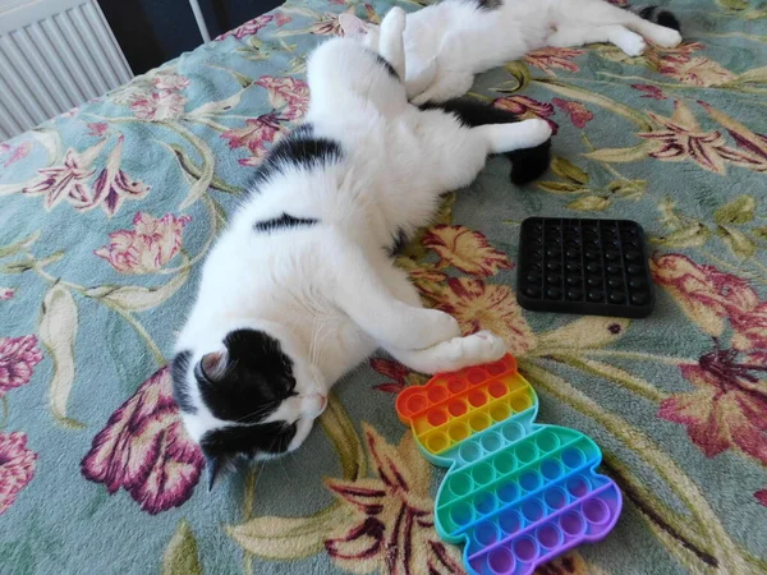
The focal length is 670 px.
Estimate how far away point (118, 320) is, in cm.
66.6
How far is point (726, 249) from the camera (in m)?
0.611
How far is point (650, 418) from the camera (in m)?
0.515
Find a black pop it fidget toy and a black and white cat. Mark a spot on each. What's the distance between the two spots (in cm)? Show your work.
Black pop it fidget toy: at (584, 267), depth ≈ 59.8 cm
Black and white cat: at (330, 258), depth ≈ 62.1 cm
Gap across the image ≈ 22.8 cm
Depth gap = 62.1 - 59.8 = 2.3 cm
Distance = sqrt(gap across the image^2 + depth gap^2) = sqrt(22.8^2 + 2.3^2) = 22.9 cm
